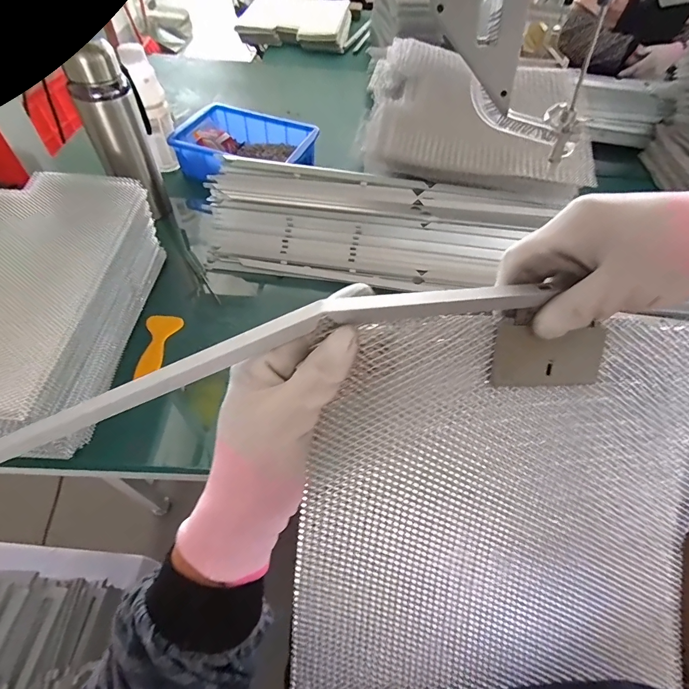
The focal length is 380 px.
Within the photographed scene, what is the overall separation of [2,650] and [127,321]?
1.295 feet

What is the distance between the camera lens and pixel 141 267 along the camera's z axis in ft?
1.757

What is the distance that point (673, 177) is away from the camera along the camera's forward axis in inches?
31.60

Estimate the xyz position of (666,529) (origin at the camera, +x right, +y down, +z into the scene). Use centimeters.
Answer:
(27.2, 15.6, 32.1)

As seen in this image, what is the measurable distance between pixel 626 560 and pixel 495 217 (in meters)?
0.467

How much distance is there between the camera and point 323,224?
607 mm

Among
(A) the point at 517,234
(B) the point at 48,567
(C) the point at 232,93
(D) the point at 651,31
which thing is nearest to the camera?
(A) the point at 517,234

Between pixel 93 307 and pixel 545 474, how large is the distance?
1.642 feet

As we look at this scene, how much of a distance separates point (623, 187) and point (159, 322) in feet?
3.327

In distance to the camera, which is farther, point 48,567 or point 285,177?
point 48,567

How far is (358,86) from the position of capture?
40.65 inches

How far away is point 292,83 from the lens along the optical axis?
1021 millimetres

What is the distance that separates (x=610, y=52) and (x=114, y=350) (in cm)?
164.8

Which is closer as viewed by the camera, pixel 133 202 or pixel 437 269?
pixel 133 202

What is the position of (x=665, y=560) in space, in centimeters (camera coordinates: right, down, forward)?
(27.2, 18.3, 32.2)

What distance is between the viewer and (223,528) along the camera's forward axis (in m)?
0.199

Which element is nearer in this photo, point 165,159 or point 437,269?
point 437,269

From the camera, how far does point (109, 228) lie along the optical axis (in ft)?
1.556

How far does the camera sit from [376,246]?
2.002ft

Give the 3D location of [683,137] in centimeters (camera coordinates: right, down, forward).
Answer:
(70.2, -42.9, 78.8)

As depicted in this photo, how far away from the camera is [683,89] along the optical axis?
80.2 centimetres

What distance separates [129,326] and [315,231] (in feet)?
1.001

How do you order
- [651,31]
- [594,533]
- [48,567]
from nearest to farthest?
1. [594,533]
2. [48,567]
3. [651,31]
